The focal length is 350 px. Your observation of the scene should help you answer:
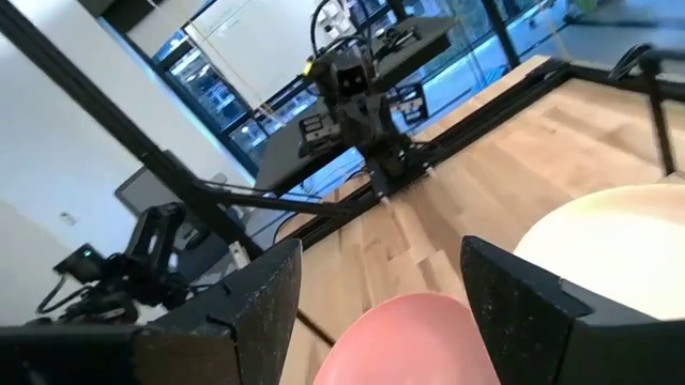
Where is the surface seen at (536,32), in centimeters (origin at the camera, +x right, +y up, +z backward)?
(169.3, 146.5, -312.8)

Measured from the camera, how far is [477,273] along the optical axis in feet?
0.305

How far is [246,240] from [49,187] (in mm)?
2663

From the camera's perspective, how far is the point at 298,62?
3170mm

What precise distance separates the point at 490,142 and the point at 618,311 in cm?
65.2

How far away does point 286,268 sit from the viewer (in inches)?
3.33

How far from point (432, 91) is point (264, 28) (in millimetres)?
1614

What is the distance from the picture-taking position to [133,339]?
3.5 cm

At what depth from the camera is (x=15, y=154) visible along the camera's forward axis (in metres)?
2.415

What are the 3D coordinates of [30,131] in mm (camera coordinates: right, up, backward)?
(-2251, 445, -2429)

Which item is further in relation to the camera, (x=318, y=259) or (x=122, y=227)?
(x=122, y=227)

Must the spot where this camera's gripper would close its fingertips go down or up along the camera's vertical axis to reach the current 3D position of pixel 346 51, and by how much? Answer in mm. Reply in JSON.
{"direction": "up", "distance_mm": 233}

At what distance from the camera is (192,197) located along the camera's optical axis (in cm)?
68.7

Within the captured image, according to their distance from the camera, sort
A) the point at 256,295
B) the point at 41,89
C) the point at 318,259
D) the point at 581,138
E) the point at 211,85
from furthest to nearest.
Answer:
the point at 211,85 > the point at 41,89 > the point at 318,259 > the point at 581,138 > the point at 256,295

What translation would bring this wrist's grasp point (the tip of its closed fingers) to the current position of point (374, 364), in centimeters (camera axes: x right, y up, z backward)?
(1.4, -15.7, -24.8)

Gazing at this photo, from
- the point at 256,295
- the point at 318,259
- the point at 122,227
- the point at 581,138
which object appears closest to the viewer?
the point at 256,295

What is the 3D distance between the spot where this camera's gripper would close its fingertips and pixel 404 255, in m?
0.471

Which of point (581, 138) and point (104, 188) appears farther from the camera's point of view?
point (104, 188)

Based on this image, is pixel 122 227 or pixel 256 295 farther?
pixel 122 227

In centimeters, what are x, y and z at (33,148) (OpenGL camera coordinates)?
(-225.2, 32.8, -245.4)

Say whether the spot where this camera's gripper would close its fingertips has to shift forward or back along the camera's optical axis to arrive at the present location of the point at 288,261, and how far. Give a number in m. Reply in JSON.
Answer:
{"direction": "back", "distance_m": 0.023}

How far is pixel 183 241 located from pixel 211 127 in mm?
1479

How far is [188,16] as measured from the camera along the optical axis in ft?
10.041

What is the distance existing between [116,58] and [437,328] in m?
3.569

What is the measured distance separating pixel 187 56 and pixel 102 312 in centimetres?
310.8

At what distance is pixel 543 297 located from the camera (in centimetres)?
6.7

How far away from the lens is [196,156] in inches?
130.61
